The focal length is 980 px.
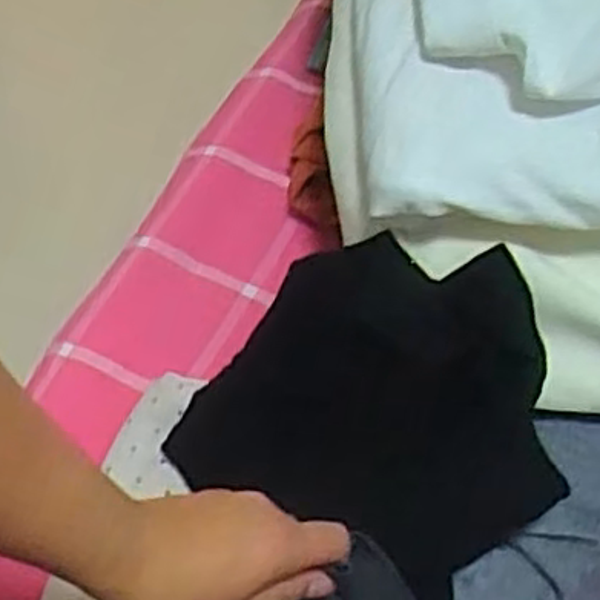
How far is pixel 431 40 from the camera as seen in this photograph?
1.992 feet

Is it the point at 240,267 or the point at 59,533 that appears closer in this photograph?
the point at 59,533

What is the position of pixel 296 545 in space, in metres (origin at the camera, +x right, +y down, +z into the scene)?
(-0.001, 0.118, 0.478)

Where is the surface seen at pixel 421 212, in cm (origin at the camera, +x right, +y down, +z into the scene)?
(7.4, -5.4, 59.8)

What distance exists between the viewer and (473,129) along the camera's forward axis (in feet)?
1.961

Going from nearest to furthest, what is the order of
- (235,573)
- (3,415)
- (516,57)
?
(3,415), (235,573), (516,57)

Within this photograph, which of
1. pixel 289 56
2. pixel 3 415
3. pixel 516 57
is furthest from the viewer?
pixel 289 56

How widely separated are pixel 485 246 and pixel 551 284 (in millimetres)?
48

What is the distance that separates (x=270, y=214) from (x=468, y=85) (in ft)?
0.788

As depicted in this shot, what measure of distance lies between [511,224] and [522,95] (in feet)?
0.263

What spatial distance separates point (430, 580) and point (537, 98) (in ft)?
0.984

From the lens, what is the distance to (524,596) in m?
0.539

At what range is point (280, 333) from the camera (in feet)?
2.128

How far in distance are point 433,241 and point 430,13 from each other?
143 millimetres

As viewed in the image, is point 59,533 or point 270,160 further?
point 270,160

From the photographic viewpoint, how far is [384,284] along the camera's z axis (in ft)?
2.035

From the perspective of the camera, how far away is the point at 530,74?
0.597 metres

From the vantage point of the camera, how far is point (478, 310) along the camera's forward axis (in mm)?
593

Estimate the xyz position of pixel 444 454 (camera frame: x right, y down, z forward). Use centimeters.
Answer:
(8.8, 9.5, 60.5)

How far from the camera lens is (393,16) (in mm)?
644

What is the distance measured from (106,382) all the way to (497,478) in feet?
0.958

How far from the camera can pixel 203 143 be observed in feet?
2.720
